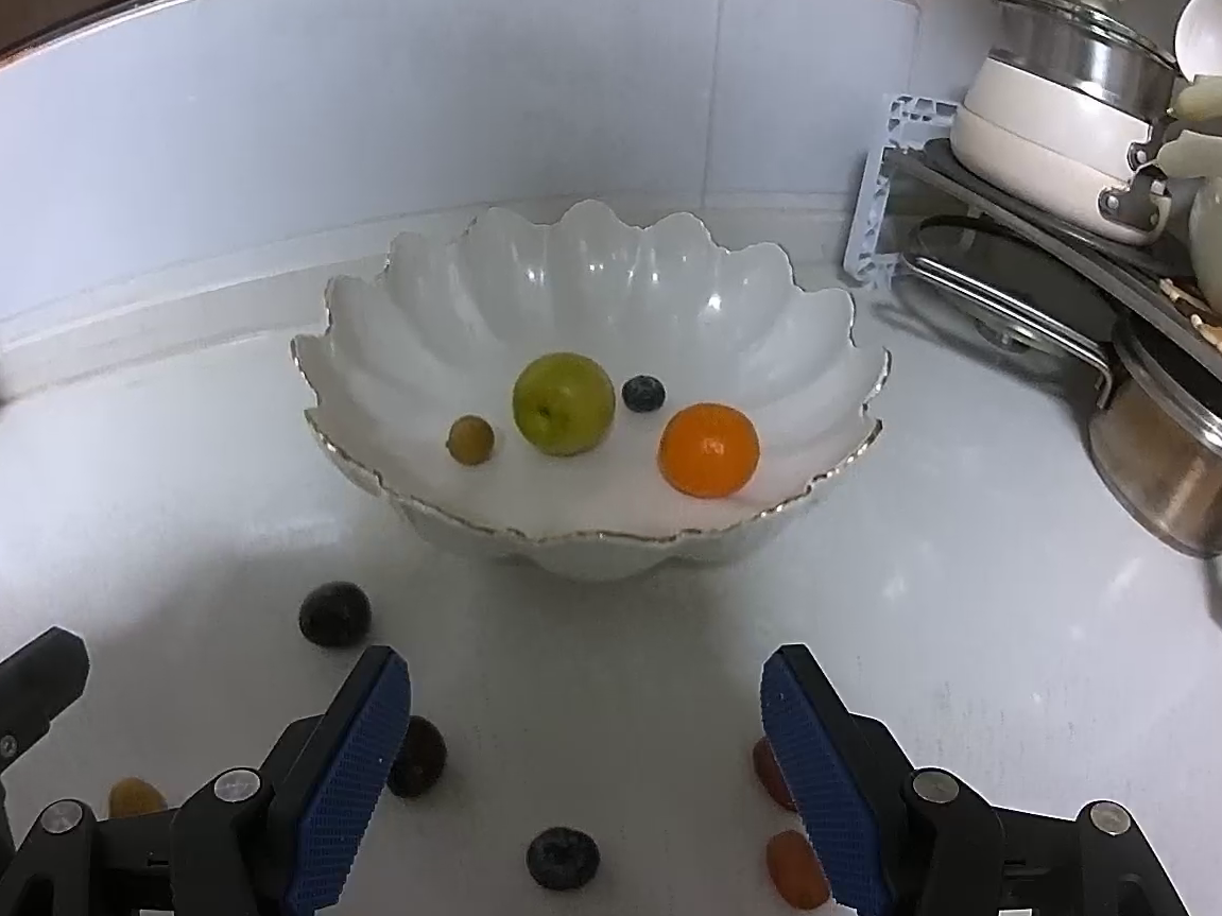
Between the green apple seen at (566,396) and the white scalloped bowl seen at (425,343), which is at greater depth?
the white scalloped bowl
